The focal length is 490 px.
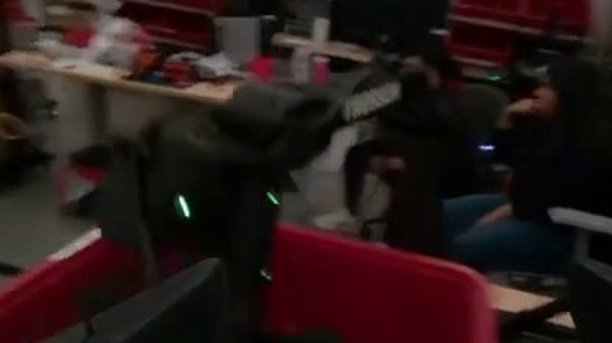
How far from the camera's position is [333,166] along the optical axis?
3633mm

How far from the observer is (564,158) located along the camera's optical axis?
5.608ft

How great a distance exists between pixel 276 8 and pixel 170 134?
482.8cm

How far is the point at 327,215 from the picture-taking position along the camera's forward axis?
313.5cm

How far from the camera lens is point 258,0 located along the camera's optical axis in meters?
4.966

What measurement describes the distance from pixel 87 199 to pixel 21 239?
37.7 cm

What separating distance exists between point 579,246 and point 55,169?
10.189 ft

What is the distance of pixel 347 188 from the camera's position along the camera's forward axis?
3.006m

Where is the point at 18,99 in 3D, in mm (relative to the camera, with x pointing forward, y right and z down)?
(2920, -1609, -403)

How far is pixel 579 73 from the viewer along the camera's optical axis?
1750 millimetres

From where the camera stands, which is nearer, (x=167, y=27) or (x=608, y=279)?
(x=608, y=279)

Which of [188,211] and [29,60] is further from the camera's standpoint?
[29,60]

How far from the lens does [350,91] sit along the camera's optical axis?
420 mm

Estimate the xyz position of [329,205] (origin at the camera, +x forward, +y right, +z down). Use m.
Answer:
(3.268, 0.163, 0.228)

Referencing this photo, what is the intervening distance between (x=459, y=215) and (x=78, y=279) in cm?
179.8

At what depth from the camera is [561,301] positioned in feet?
2.321

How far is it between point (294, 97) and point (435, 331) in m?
0.359

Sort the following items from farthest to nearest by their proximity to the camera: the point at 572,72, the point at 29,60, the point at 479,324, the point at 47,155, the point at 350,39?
the point at 350,39
the point at 47,155
the point at 29,60
the point at 572,72
the point at 479,324

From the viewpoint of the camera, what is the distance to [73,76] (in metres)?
2.494

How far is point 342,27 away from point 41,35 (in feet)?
8.921

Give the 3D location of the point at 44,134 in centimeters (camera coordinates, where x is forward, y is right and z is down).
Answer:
(320.6, -162.3, -22.3)

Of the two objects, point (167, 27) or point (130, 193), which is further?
point (167, 27)

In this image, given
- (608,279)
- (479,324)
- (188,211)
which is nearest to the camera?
(608,279)
